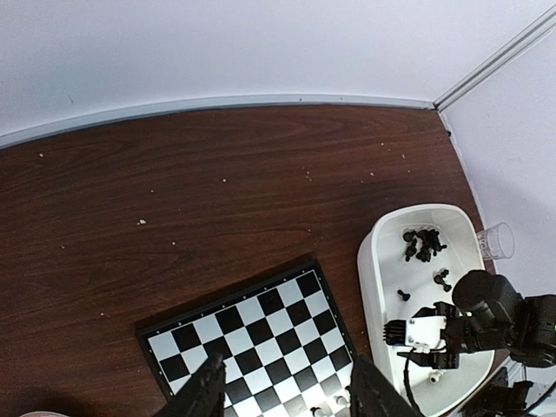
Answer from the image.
The image puts the surface at (144, 221) at a depth of 38.2 cm.
The surface at (469, 314) sits 28.7 cm from the camera.
The scene depth at the surface at (499, 271) is 64.8 cm.
Out of the surface at (278, 244) and the surface at (84, 304), the one further from the camera is the surface at (278, 244).
